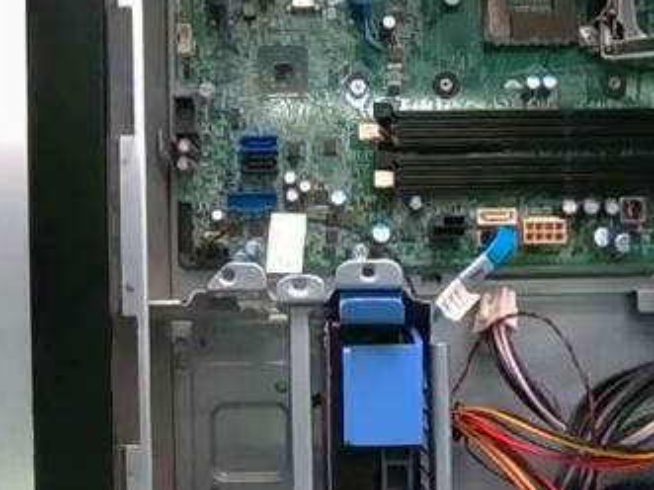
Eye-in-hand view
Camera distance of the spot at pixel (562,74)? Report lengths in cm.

Around 35.4 centimetres.

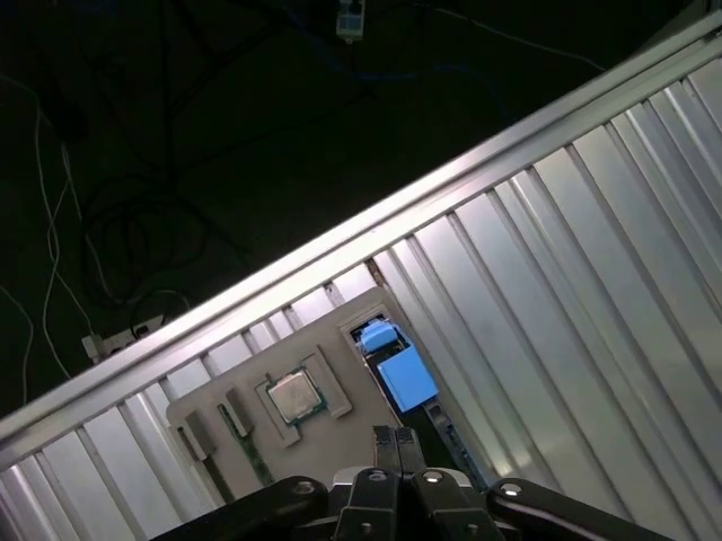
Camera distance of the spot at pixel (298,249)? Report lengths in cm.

Around 37.8 centimetres.

